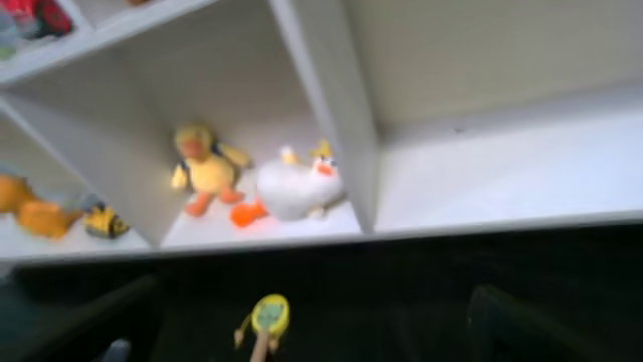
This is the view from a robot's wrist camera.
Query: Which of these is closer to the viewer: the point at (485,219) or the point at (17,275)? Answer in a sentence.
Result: Between the point at (17,275) and the point at (485,219), the nearer to the camera turns out to be the point at (485,219).
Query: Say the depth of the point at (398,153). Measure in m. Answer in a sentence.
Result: Seen from the camera, the point at (398,153) lies at a depth of 0.458 m.
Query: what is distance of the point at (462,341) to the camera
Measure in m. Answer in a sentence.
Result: From where the picture was taken, the point at (462,341) is about 0.343 m away.
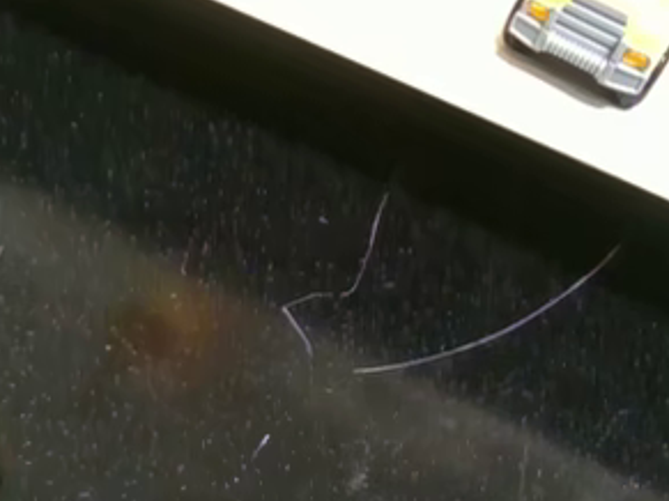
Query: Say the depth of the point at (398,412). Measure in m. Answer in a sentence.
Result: Seen from the camera, the point at (398,412) lies at a depth of 0.280 m.
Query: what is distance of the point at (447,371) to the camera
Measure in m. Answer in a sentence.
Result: From where the picture was taken, the point at (447,371) is about 0.301 m away.
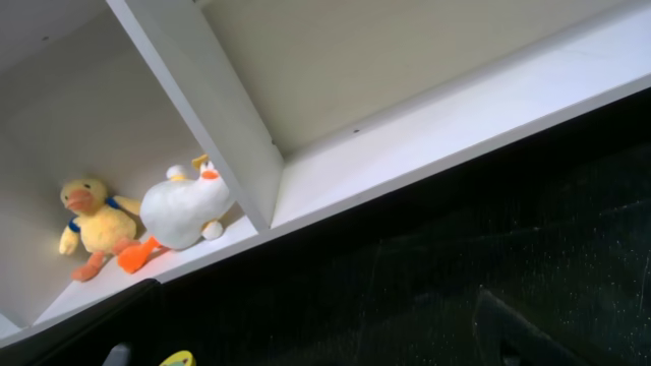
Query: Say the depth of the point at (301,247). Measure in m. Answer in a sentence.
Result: Seen from the camera, the point at (301,247) lies at a depth of 0.443 m.
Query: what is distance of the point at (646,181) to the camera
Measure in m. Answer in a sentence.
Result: From where the picture was taken, the point at (646,181) is about 0.293 m away.
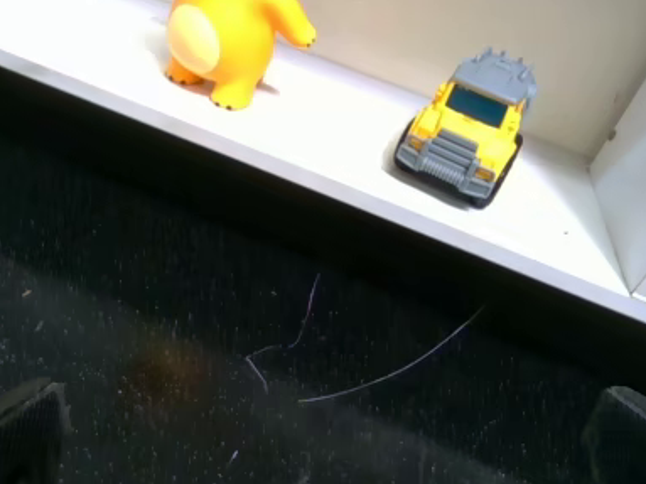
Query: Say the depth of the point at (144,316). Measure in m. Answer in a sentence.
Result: Seen from the camera, the point at (144,316) lies at a depth of 0.305 m.
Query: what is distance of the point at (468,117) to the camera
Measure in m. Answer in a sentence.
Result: From where the picture was taken, the point at (468,117) is about 0.303 m away.
